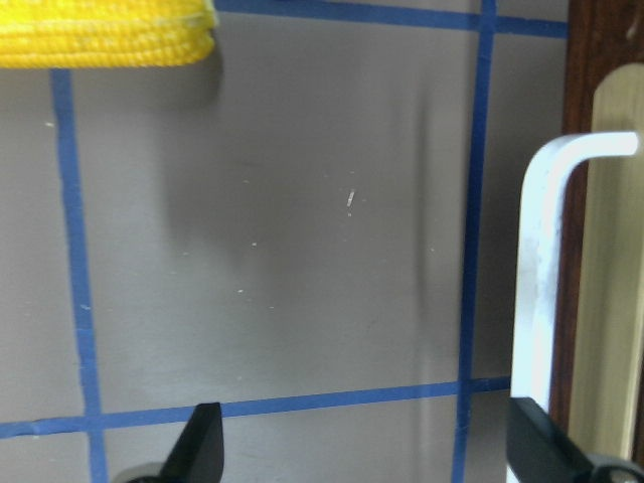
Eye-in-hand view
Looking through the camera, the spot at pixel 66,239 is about 27.6 cm away.
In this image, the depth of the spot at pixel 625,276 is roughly 18.2 cm.
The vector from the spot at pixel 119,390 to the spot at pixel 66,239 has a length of 10.0 cm.
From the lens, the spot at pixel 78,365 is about 28.9 cm away.
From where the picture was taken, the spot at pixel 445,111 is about 30.0 cm away.
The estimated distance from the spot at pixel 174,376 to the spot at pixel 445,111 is 24.4 cm.
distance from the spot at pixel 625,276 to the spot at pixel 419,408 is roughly 19.2 cm
